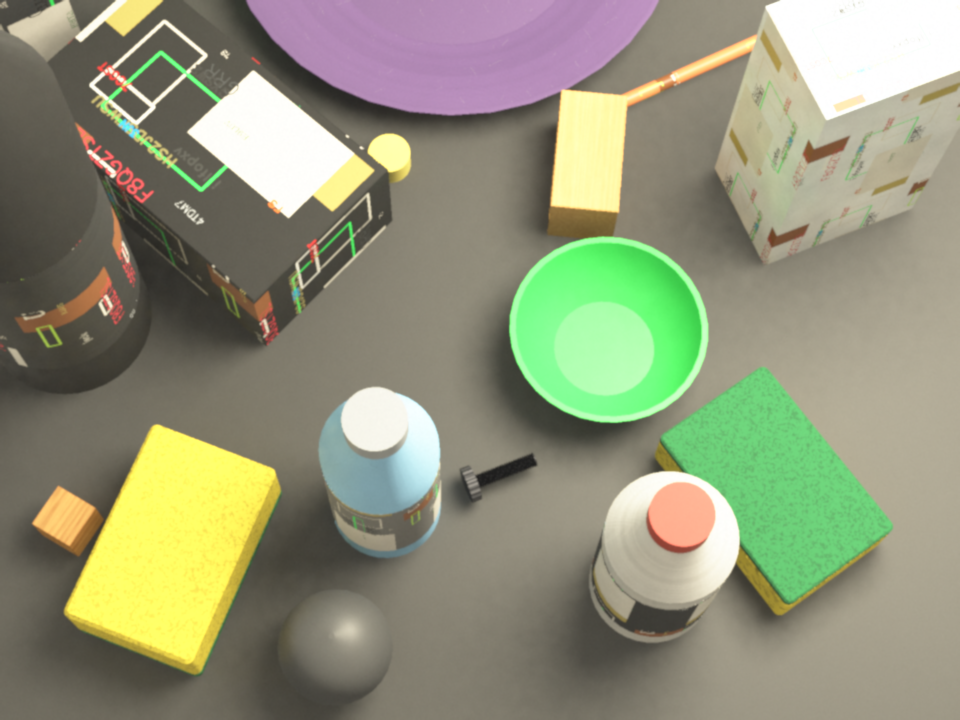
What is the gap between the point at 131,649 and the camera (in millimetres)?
881

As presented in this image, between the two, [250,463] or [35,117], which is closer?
[35,117]

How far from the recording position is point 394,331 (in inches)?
37.43

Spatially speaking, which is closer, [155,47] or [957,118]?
[957,118]

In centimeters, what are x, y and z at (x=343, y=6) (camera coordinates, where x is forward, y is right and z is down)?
(101.3, -7.9, -20.6)

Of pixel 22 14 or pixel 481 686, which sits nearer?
pixel 481 686

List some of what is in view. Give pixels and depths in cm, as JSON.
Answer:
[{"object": "sponge", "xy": [175, 550], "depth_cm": 86.7}, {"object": "pen", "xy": [690, 71], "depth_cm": 100.0}]

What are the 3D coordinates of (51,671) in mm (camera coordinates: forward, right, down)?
(885, -218, 158)

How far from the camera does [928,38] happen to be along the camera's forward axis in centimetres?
82.0

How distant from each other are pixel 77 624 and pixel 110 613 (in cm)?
2.5

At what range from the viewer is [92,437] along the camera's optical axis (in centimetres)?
92.8

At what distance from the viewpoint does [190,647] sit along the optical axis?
0.85 m

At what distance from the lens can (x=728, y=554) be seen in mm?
807

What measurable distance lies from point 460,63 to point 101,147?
21.4cm

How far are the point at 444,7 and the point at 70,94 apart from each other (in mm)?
226

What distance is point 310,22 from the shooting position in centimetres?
100.0

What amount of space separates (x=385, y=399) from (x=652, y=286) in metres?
0.22

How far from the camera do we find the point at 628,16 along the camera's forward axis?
1.00m
